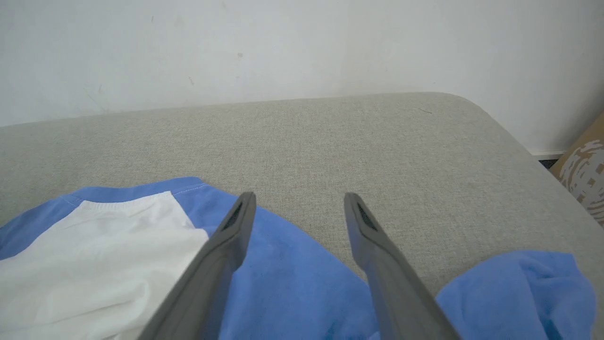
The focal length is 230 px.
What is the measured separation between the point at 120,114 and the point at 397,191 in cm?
51.4

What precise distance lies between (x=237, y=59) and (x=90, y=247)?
0.44m

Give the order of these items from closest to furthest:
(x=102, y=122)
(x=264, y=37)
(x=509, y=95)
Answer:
(x=102, y=122)
(x=264, y=37)
(x=509, y=95)

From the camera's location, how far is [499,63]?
1.641ft

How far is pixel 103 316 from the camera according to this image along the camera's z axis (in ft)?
0.58

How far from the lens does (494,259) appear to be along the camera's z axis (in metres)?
0.18

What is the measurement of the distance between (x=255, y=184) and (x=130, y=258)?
5.41 inches

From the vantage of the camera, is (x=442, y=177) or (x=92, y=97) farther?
(x=92, y=97)

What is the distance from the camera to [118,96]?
0.56m

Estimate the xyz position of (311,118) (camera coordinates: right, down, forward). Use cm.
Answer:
(1.4, -10.9, 36.6)

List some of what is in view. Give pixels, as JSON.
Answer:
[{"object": "brown cardboard box", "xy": [585, 174]}]

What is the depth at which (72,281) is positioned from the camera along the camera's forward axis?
0.20 m

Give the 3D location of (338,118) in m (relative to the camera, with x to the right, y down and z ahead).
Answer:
(0.056, -0.107, 0.362)

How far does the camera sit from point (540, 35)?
45.5 cm

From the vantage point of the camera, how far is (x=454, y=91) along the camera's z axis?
0.55 meters

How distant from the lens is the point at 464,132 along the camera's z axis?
329 millimetres

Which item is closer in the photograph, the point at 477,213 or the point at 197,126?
the point at 477,213

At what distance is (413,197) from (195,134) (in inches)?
12.25
